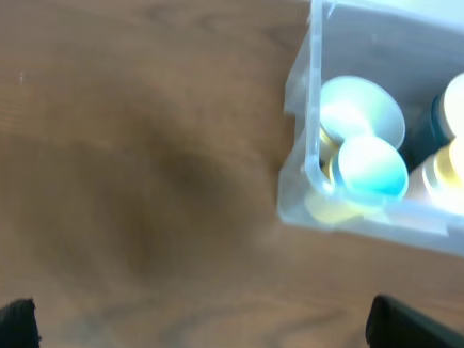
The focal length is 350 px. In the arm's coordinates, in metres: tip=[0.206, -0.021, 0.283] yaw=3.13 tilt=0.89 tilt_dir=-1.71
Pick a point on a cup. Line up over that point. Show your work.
Cup: pixel (365, 170)
Spot straight below the gripper: (147, 340)
Offset right in the picture ≈ 0.210 m
Offset up in the picture ≈ 0.163 m
Picture right, in the arm's axes = (cos(yaw), sin(yaw)) = (cos(3.13), sin(3.13)) = (-1.000, 0.012)
Picture up, in the arm's axes = (-sin(yaw), cos(yaw)) = (-0.012, -1.000)
Move = offset right × picture right + offset up × picture up = 0.210 × (-1.000, 0.012) + 0.163 × (-0.012, -1.000) = (-0.212, -0.160) m
New position = tip + move = (0.206, -0.021) + (-0.212, -0.160) = (-0.006, -0.181) m
Distance to move = √((-0.212)² + (-0.160)²) = 0.266 m
Lined up before moving (within 0.02 m)? 0.266 ≥ 0.02, so no
